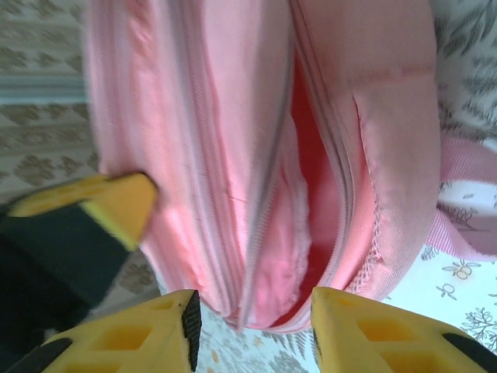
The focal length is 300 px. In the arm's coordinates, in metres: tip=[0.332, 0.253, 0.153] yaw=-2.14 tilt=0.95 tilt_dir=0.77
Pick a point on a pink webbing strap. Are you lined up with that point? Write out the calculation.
Pink webbing strap: at (464, 235)
Going straight down, the gripper lands at: (387, 238)
Offset right in the picture ≈ 0.011 m
Offset up in the picture ≈ -0.012 m
Picture right, in the arm's axes = (cos(yaw), sin(yaw)) = (cos(-2.14), sin(-2.14)) = (-0.539, -0.842)
Picture up, in the arm's axes = (-sin(yaw), cos(yaw)) = (0.842, -0.539)
Move = offset right × picture right + offset up × picture up = 0.011 × (-0.539, -0.842) + (-0.012) × (0.842, -0.539) = (-0.016, -0.003) m
Target = tip + move = (0.332, 0.253) + (-0.016, -0.003) = (0.316, 0.250) m
Length of the move = √((-0.016)² + (-0.003)²) = 0.016 m
Lined up (within 0.02 m)? 0.016 < 0.02, so yes
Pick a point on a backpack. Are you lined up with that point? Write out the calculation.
Backpack: at (278, 120)
Going straight down, the gripper lands at: (387, 238)
Offset right in the picture ≈ -0.023 m
Offset up in the picture ≈ 0.053 m
Picture right, in the arm's axes = (cos(yaw), sin(yaw)) = (cos(-2.14), sin(-2.14)) = (-0.539, -0.842)
Picture up, in the arm's axes = (-sin(yaw), cos(yaw)) = (0.842, -0.539)
Move = offset right × picture right + offset up × picture up = -0.023 × (-0.539, -0.842) + 0.053 × (0.842, -0.539) = (0.057, -0.009) m
Target = tip + move = (0.332, 0.253) + (0.057, -0.009) = (0.389, 0.244) m
Length of the move = √(0.057² + (-0.009)²) = 0.058 m
Lined up (within 0.02 m)? 0.058 ≥ 0.02, so no
